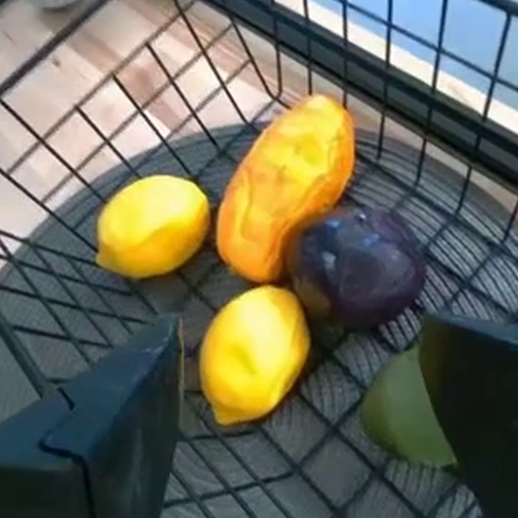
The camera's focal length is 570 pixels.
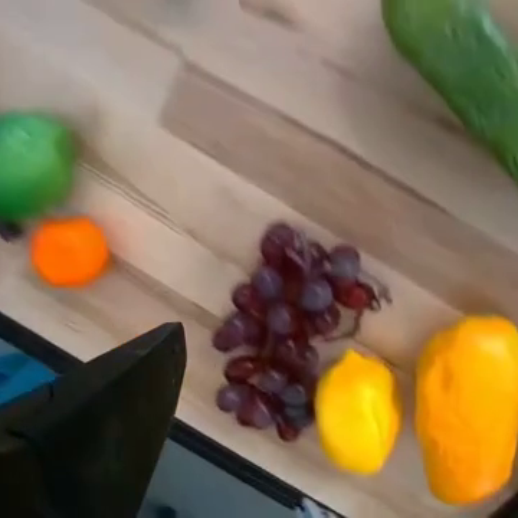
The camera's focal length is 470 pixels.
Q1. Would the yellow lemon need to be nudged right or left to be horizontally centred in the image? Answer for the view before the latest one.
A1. Right

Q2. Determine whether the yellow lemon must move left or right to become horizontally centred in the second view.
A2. Left

